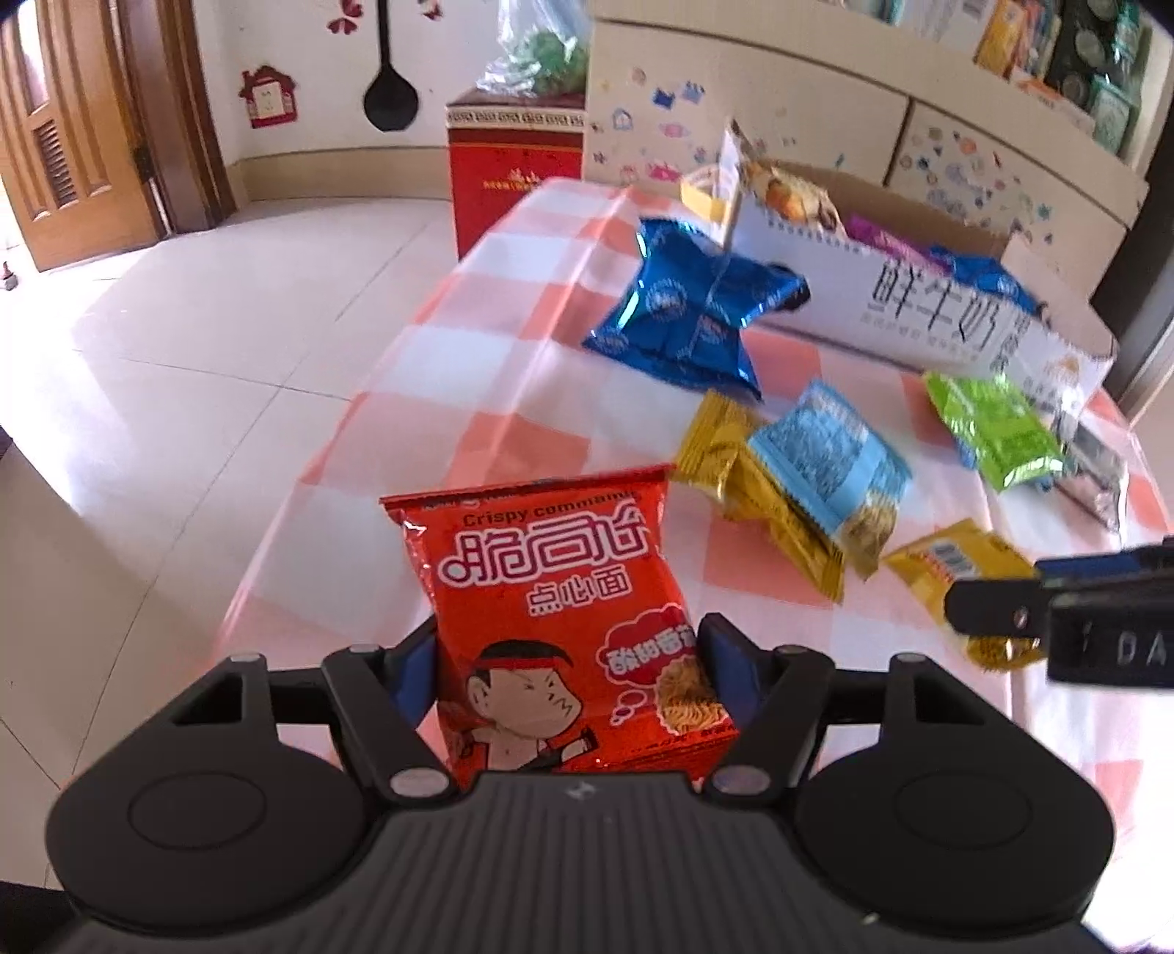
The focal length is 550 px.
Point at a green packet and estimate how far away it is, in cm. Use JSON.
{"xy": [992, 419], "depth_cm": 21.9}
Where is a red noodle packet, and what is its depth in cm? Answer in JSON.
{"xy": [569, 660], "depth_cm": 12.1}
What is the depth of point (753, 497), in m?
0.189
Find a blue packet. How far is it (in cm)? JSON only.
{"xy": [679, 323], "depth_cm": 23.5}
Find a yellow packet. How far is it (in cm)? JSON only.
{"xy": [960, 551], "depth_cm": 16.5}
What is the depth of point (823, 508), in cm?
18.3
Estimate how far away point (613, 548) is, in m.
0.136
